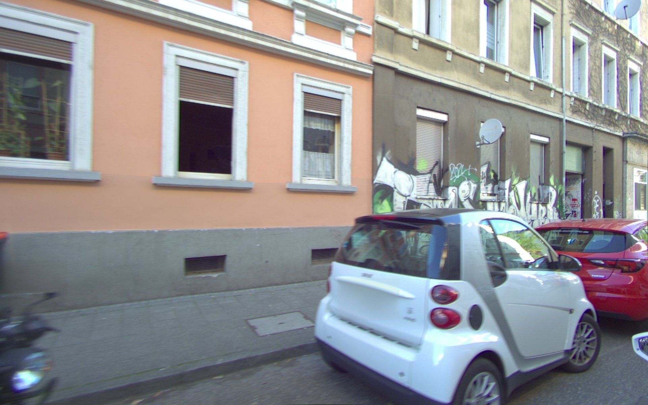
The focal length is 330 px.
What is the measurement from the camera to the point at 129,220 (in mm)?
4863

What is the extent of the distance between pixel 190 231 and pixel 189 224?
0.45 ft

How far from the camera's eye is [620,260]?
4.23 m

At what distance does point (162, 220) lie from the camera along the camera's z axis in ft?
16.7

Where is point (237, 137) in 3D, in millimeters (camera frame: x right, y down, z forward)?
(-1526, -1112, 5684)

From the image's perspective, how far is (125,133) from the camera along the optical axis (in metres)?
4.84

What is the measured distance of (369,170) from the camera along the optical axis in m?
7.17

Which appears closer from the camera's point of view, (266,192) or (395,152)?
(266,192)

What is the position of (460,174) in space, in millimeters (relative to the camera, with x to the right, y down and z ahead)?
(3535, -754, 8735)

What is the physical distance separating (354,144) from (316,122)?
0.89 metres

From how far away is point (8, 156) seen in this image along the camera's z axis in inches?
171

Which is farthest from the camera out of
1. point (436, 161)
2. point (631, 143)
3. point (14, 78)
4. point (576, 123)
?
point (631, 143)

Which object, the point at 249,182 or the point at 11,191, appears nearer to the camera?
the point at 11,191

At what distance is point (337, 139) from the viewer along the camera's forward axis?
22.8 feet

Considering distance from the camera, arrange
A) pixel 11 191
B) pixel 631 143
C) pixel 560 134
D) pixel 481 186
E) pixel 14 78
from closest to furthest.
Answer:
pixel 11 191, pixel 14 78, pixel 481 186, pixel 560 134, pixel 631 143

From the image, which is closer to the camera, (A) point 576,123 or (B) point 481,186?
(B) point 481,186

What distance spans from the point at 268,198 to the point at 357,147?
2.23 metres

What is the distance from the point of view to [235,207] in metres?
5.65

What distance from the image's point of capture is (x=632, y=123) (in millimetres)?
14718

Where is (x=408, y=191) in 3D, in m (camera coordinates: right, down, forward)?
(1.94, -0.31, 7.83)

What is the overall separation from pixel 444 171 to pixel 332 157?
3.25 metres

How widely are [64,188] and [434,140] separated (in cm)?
761

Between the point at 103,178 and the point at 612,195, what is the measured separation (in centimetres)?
1747
